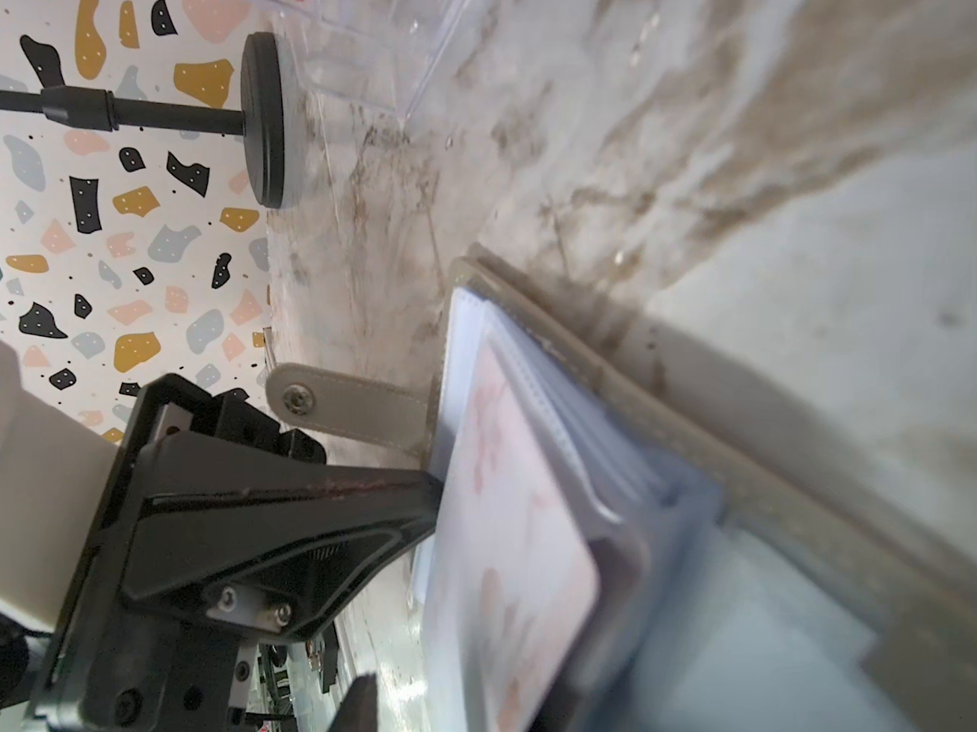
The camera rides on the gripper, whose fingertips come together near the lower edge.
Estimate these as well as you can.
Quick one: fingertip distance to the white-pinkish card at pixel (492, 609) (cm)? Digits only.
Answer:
2
